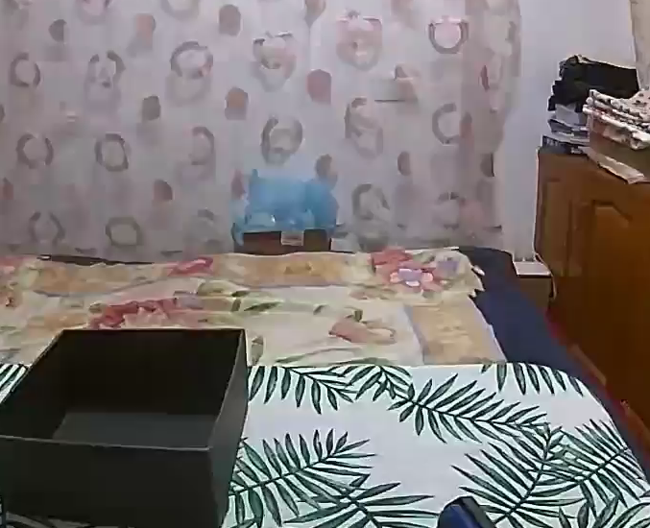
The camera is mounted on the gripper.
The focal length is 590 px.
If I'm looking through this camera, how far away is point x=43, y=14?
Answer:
approx. 1.91 m
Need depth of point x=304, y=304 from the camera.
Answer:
approx. 1.30 m
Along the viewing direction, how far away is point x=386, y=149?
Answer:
approx. 2.17 m
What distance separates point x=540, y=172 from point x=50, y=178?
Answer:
approx. 1.90 m
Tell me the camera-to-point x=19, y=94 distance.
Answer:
approx. 1.99 m
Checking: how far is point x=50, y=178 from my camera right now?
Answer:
approx. 2.10 m
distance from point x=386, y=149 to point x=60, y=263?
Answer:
approx. 1.23 m
